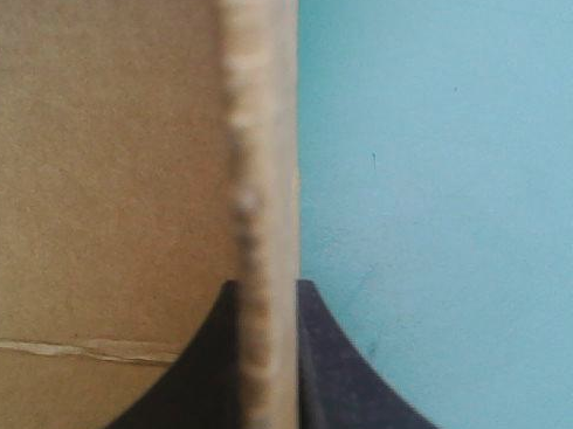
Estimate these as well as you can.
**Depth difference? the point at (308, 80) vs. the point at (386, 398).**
406mm.

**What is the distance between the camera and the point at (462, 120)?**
460mm.

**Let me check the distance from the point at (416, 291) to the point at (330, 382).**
349mm.

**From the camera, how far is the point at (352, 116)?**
471mm.

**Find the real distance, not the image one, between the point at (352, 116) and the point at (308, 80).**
52mm.

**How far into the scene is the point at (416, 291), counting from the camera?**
421mm.

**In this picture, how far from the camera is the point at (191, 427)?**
71mm.

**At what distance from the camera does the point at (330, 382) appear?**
83mm.

